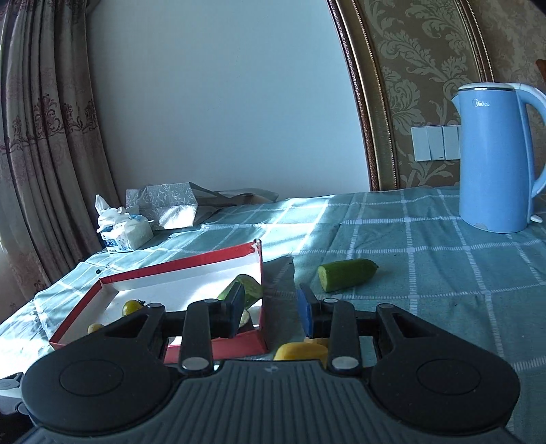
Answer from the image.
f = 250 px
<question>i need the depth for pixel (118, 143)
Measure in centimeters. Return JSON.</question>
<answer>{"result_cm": 110.3}</answer>
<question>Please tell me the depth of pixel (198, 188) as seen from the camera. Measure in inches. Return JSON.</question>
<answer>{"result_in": 25.5}</answer>
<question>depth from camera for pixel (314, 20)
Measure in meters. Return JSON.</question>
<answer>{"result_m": 0.555}</answer>
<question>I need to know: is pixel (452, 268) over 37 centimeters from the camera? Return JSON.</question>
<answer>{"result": false}</answer>
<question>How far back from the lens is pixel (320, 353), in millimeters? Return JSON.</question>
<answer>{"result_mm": 185}</answer>
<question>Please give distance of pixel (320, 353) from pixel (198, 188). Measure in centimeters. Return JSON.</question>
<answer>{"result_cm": 55.5}</answer>
